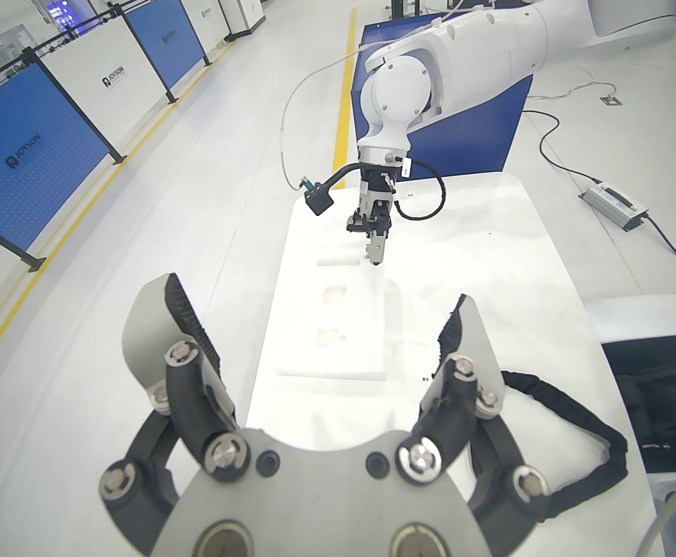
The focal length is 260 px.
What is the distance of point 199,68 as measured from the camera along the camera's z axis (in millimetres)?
4133

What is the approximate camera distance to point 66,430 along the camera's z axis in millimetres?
1051

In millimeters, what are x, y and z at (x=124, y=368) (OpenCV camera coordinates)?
(-1077, 456, 1199)

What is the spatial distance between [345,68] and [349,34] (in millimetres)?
1184

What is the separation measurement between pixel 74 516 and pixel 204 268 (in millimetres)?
1258

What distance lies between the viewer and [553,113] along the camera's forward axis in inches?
70.67

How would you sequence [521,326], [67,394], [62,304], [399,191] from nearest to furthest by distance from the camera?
[521,326] < [399,191] < [67,394] < [62,304]

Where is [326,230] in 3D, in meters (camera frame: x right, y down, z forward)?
(-0.031, -0.126, 0.678)

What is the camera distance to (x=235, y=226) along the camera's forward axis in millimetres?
1672

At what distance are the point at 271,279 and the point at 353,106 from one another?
0.941 metres

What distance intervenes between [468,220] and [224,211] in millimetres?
1644

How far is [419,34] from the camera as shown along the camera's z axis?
0.325m

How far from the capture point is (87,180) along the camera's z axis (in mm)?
2368

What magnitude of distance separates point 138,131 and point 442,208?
4.046 metres

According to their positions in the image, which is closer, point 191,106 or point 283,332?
point 283,332

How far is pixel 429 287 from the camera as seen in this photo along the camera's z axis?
0.531 metres

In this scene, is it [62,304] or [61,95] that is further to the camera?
[61,95]

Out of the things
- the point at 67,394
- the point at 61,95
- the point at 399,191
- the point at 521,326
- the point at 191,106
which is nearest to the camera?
the point at 521,326

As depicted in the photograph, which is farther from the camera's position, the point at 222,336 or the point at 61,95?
the point at 61,95

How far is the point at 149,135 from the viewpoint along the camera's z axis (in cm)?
291.6

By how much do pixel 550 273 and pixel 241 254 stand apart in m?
1.429

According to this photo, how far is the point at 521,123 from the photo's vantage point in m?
1.796

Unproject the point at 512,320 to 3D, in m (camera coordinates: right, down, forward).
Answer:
(0.312, 0.076, 0.466)
